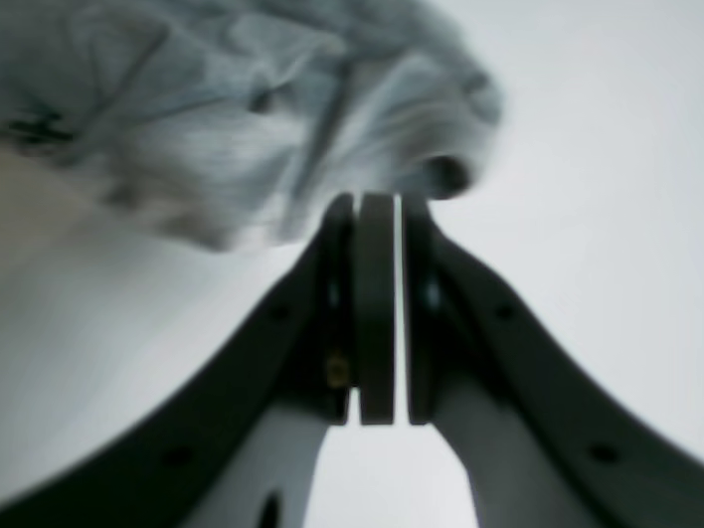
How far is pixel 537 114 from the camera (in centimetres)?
40.5

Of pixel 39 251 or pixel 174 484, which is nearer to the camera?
pixel 174 484

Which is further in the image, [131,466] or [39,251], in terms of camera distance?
[39,251]

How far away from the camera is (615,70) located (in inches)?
16.52

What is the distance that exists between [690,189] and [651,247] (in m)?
0.060

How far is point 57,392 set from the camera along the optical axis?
1.016 ft

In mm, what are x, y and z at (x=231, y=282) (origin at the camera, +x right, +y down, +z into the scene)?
(-71, 11, 331)

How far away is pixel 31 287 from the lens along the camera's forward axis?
324 millimetres

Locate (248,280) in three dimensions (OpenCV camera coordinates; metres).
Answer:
(-0.061, 0.010, 0.332)

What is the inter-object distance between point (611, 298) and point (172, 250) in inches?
11.52

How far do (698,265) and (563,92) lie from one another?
0.540 ft

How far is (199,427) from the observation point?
0.211 feet

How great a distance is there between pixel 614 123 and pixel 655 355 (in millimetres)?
179

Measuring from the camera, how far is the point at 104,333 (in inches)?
12.54

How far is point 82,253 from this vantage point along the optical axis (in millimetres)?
329

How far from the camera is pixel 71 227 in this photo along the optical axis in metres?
0.333

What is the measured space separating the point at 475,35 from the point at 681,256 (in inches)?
8.97

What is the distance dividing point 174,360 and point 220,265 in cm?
6.0

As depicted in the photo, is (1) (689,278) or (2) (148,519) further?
(1) (689,278)

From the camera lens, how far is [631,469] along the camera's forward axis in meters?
0.054

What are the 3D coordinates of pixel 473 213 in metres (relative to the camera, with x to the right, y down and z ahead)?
(0.086, -0.036, 0.377)
